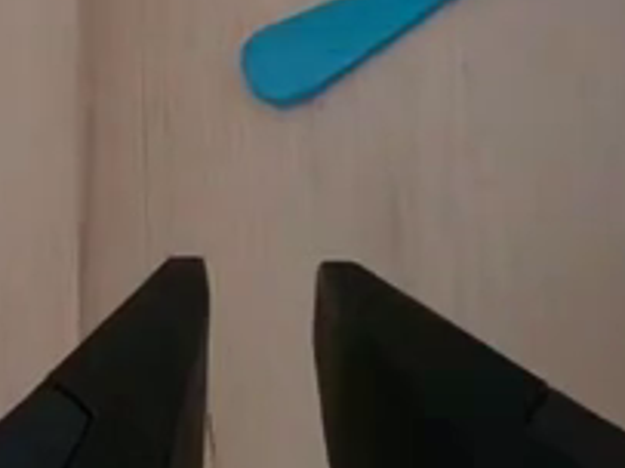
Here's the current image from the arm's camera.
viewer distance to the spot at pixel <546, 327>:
204 mm
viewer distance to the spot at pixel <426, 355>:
84 mm
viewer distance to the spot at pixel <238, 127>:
222 mm
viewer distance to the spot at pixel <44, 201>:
232 mm
